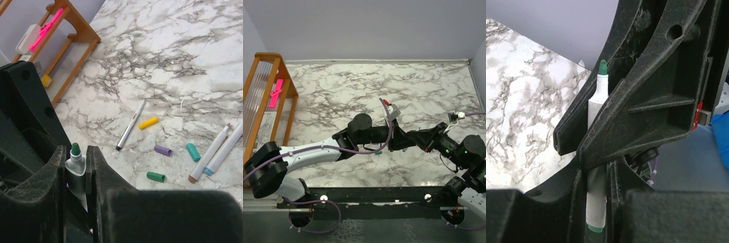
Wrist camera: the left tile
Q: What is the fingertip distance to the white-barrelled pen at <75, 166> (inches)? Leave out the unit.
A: 1.3
